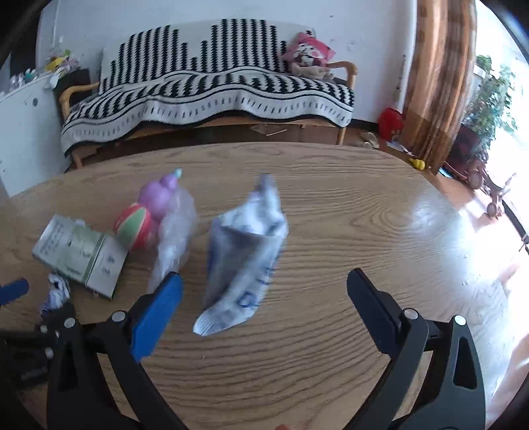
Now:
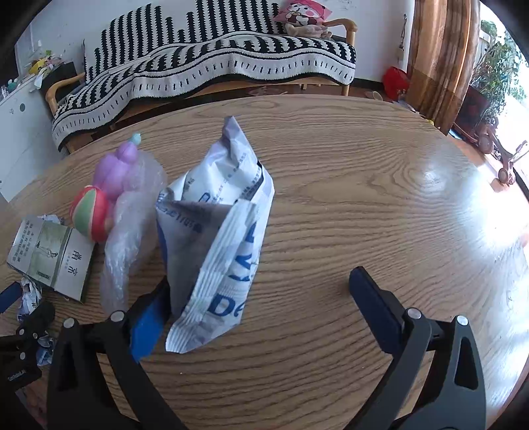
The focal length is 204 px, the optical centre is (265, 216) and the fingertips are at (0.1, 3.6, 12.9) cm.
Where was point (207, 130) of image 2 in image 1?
[223, 168]
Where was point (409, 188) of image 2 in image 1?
[386, 228]
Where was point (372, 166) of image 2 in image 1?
[356, 209]
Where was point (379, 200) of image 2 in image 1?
[360, 237]
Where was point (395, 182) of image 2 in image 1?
[374, 223]
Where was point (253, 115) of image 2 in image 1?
[259, 161]
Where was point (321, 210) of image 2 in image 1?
[312, 243]
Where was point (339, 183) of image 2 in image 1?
[328, 222]
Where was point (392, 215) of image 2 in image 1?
[371, 249]
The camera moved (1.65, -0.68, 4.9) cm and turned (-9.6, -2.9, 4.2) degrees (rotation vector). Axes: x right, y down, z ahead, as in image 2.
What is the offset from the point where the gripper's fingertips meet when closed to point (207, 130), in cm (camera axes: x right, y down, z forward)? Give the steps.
In image 1: (223, 168)
Lens distortion: too large to triangulate
Depth ≈ 21.7 cm
Right of the camera ≈ -6.9 cm
Down from the camera ≈ -10.2 cm
From the fingertips = (right, down, depth) - fingertips = (-6.9, -10.2, 21.7) - (0.1, 3.6, 12.9) = (-7.0, -13.8, 8.8) cm
If I closed now, would that point be between the fingertips? no
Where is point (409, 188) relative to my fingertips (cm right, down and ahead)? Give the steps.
In image 1: (386, 228)
Lens distortion: too large to triangulate
Depth ≈ 16.1 cm
Right of the camera ≈ 14.0 cm
Down from the camera ≈ -2.8 cm
From the fingertips = (right, down, depth) - fingertips = (14.0, -2.8, 16.1) - (0.1, 3.6, 12.9) = (13.9, -6.4, 3.2) cm
If I closed now, would that point be between the fingertips? no
